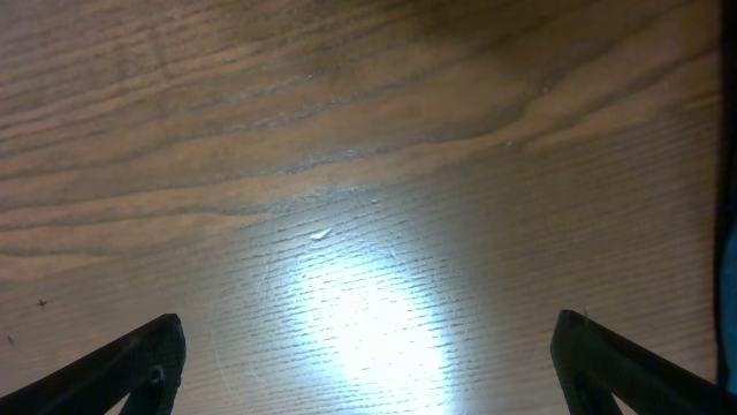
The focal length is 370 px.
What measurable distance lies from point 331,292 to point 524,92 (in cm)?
15.3

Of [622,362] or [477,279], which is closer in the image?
[622,362]

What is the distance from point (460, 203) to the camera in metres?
0.206

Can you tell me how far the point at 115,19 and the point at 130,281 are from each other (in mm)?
148

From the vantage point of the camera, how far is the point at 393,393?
24.0 cm

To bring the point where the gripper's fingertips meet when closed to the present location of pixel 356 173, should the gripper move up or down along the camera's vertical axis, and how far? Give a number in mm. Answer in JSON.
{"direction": "up", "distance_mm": 52}

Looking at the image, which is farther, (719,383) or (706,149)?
(719,383)

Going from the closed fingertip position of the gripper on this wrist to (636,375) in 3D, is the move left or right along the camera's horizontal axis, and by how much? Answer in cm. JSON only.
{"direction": "right", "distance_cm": 5.0}

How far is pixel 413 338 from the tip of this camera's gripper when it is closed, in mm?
145

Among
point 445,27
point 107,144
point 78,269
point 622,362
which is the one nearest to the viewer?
point 622,362

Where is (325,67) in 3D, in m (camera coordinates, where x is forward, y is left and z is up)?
(0.190, 0.020, 0.071)

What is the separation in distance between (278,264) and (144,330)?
0.138 metres

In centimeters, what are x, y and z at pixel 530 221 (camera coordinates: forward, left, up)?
(20.7, -9.2, -0.9)

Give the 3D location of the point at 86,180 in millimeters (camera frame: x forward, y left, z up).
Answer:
(211, 159, 15)

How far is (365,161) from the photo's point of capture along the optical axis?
0.202 meters

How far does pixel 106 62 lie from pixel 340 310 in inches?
7.32

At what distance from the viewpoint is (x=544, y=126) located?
0.635ft

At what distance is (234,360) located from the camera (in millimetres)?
238

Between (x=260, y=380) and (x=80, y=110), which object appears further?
(x=260, y=380)

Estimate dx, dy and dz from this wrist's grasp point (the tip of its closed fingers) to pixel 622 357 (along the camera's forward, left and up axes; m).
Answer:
(-0.024, -0.049, 0.006)

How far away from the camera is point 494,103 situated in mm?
191

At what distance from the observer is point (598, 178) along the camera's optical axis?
0.654ft

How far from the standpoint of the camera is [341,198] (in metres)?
0.208

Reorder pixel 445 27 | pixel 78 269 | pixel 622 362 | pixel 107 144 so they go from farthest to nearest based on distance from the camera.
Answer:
pixel 78 269 → pixel 107 144 → pixel 445 27 → pixel 622 362

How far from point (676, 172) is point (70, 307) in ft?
1.189

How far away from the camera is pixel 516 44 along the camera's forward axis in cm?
18.4

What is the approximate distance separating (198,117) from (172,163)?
3.1cm
